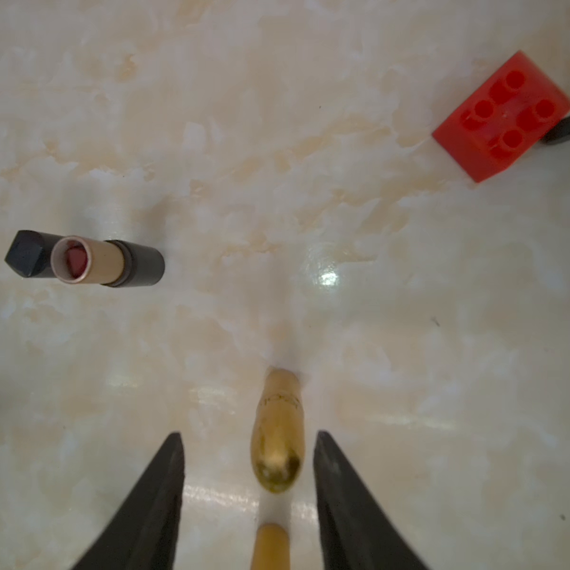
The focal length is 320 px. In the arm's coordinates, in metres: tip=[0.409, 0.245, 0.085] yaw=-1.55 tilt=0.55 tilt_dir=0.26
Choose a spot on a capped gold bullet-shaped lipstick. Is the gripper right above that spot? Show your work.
Capped gold bullet-shaped lipstick: pixel (278, 433)
Spot straight below the gripper: (252, 445)
Gap right in the image ~ 0.008 m
Gap up in the image ~ 0.002 m
Image right, in the arm's axes = (cos(yaw), sin(yaw)) = (cos(-1.55), sin(-1.55)) = (0.021, -1.000)
Image up, in the arm's axes = (-sin(yaw), cos(yaw)) = (1.000, 0.021)
Move = gap right * image right + gap up * image up = 0.008 * (0.021, -1.000) + 0.002 * (1.000, 0.021) = (0.002, -0.008) m
Target = tip + move = (0.409, 0.245) + (0.002, -0.008) = (0.411, 0.237) m
Distance to move = sqrt(0.002**2 + (-0.008)**2) = 0.008 m
Lined up (within 0.02 m)? 0.008 < 0.02, so yes
